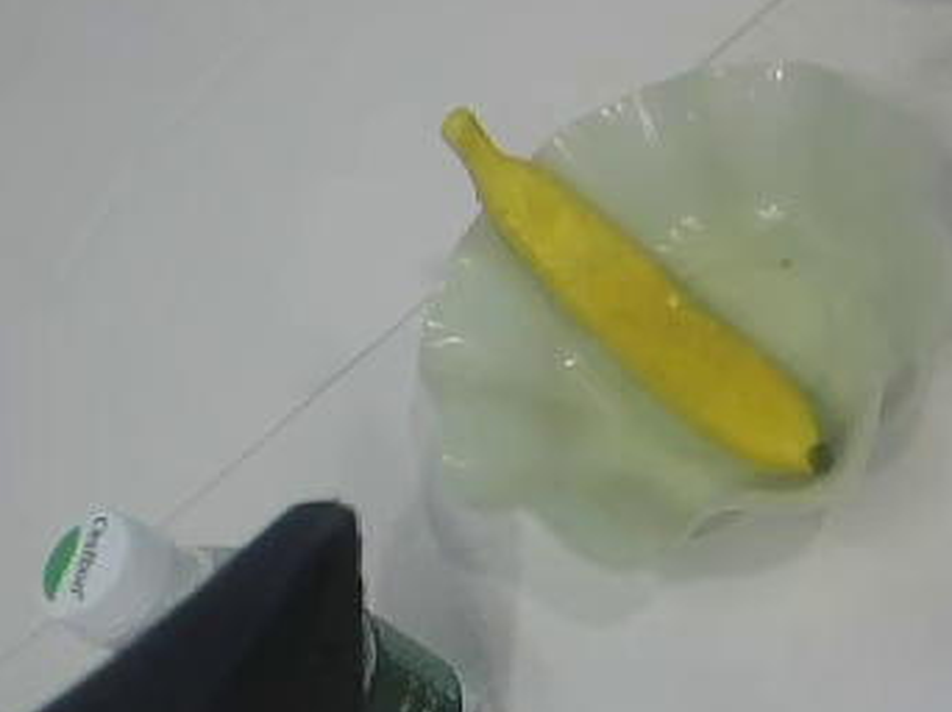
The bottle @ (112, 579) is the destination. Which way should the banana @ (680, 351) be pushed: left or right?
Answer: Left
Is the banana @ (680, 351) under 8 centimeters across?
Answer: Yes
Quick one: in the image, is the bottle @ (112, 579) down or up from the banana @ (680, 351)?
Answer: Down
